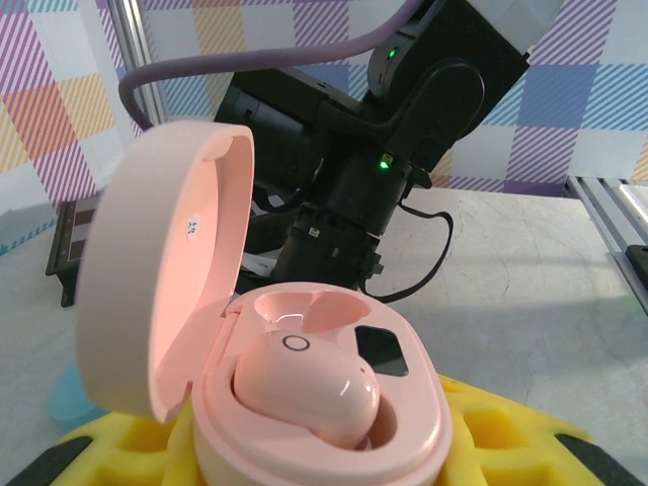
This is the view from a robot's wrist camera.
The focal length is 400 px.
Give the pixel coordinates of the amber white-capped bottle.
not in this picture

